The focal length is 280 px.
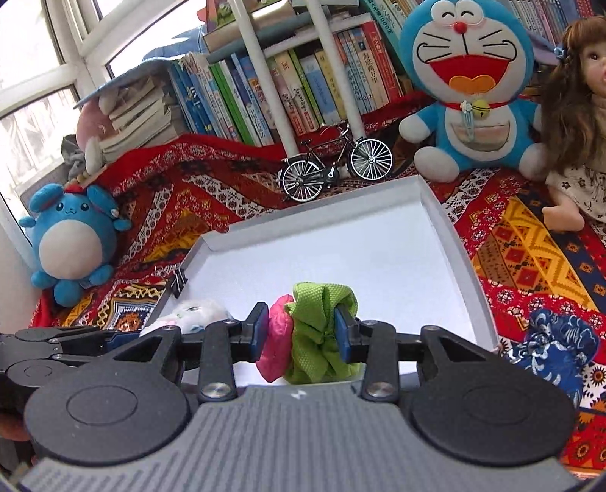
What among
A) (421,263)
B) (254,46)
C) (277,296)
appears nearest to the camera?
(421,263)

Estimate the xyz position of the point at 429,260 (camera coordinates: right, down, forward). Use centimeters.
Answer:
(11.6, 1.8, 23.4)

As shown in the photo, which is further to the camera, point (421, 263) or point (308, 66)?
point (308, 66)

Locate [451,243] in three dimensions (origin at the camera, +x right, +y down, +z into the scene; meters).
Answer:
(0.125, 0.002, 0.210)

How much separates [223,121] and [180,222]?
199 millimetres

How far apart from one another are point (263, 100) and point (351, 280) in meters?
0.341

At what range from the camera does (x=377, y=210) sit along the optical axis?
32.2 centimetres

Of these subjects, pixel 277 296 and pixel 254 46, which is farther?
pixel 254 46

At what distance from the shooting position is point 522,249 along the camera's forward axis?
0.648 ft

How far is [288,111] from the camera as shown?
0.440 meters

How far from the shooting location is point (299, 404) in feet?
0.171

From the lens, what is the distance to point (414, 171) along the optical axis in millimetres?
383

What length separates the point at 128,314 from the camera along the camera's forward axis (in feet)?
1.142

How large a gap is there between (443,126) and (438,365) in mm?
340

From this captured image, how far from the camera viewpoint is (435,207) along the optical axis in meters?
0.246

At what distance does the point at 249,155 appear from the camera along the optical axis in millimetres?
457

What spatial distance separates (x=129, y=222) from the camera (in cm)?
52.7

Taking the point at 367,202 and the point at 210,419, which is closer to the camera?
the point at 210,419

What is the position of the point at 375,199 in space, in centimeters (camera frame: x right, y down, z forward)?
(8.8, -4.9, 31.8)

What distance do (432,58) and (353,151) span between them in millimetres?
189

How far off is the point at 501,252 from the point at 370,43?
0.353m

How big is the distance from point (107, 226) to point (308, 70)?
0.493 m

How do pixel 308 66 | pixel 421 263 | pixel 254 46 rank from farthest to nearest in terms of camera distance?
pixel 308 66 → pixel 254 46 → pixel 421 263
